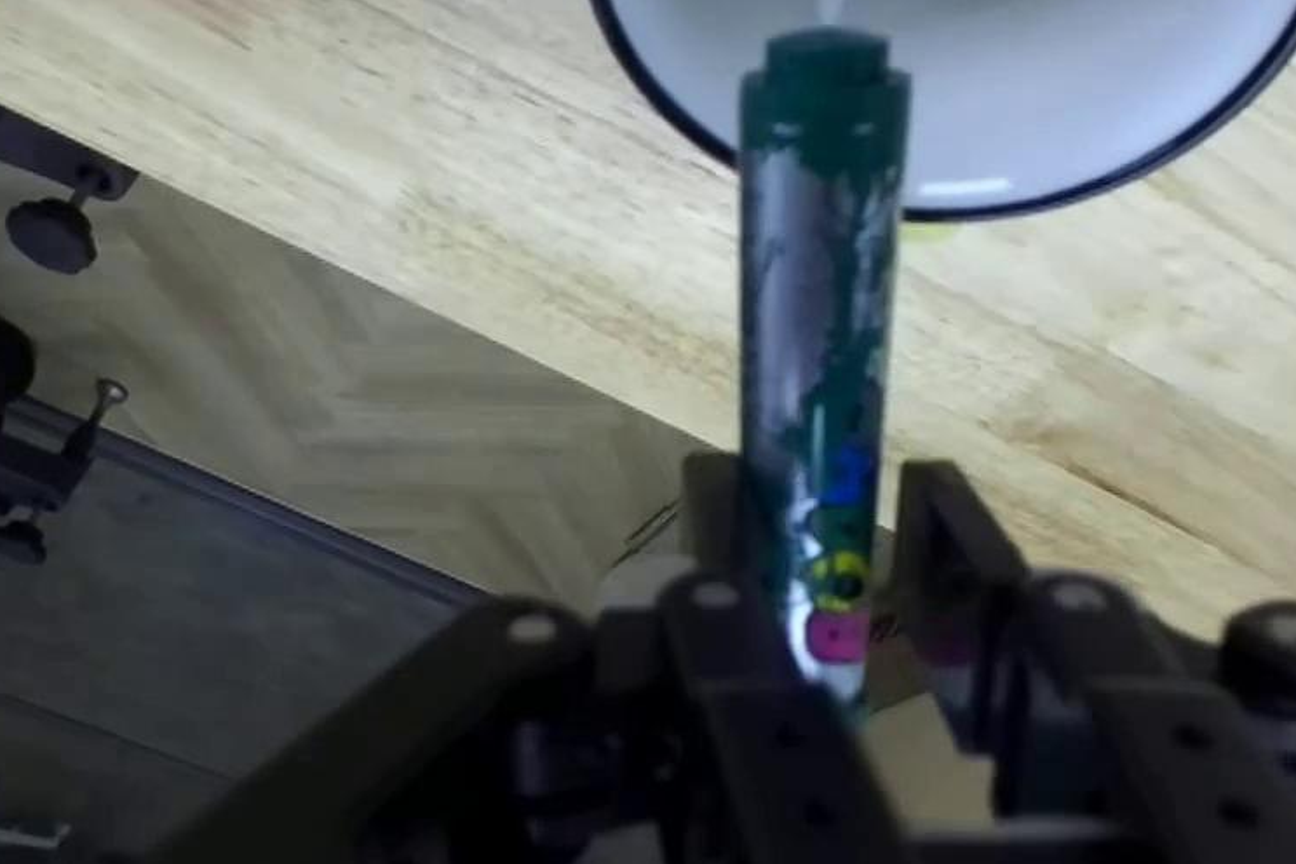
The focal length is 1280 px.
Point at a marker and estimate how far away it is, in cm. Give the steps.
Position in the image: (814, 248)
Edge pixels: (741, 360), (887, 371)
Size in the image = √((887 − 741)² + (371 − 360)²) = 146 px
True size ≈ 1.7 cm
Depth = focal length × true size / size in the image = 1280 × 1.7 / 146 = 14.9 cm
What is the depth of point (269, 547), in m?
2.087
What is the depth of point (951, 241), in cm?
32.7
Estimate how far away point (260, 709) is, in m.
2.736
